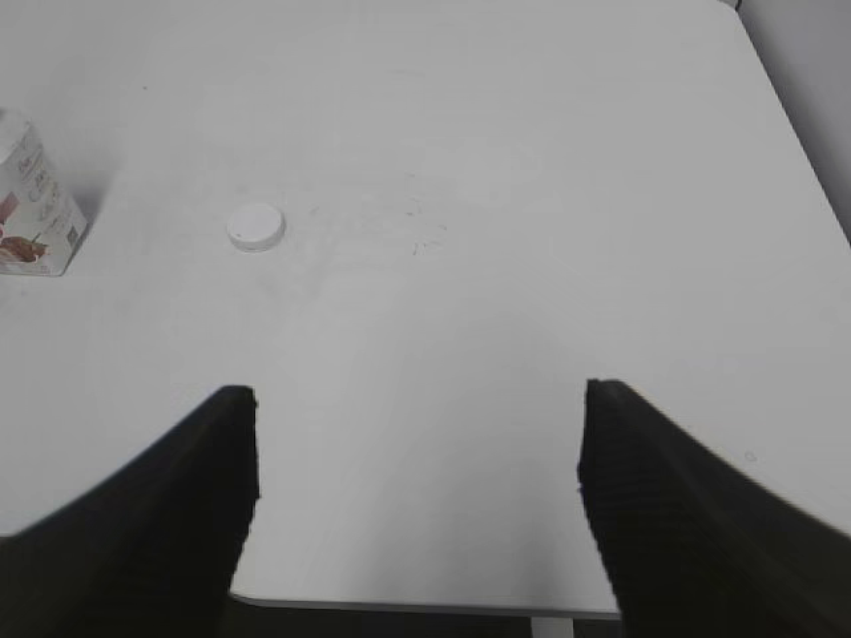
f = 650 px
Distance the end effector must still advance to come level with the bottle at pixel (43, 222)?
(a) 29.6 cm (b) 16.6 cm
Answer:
a
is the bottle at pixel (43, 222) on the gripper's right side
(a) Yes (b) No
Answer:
b
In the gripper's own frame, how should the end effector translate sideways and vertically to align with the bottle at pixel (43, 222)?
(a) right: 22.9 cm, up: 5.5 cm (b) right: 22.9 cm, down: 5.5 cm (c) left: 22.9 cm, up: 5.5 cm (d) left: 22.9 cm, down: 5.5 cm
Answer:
d
